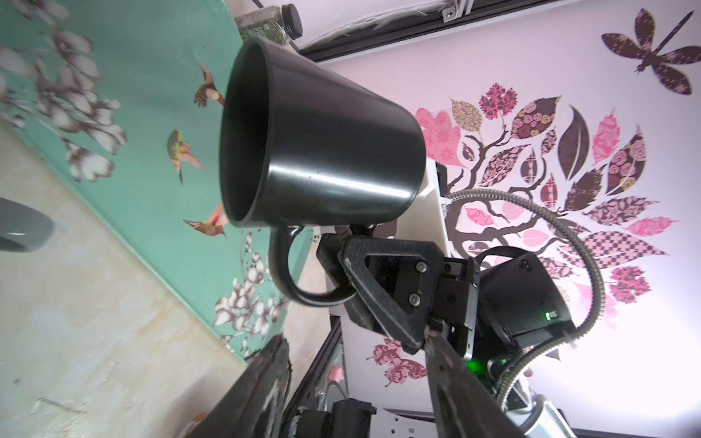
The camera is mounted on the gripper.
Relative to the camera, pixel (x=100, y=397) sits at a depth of 20 centimetres.
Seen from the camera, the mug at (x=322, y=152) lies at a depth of 10 centimetres.
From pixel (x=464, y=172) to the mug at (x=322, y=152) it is 63 centimetres.
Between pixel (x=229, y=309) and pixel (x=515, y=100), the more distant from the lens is pixel (x=515, y=100).
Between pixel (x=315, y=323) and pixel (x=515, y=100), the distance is 71 centimetres.
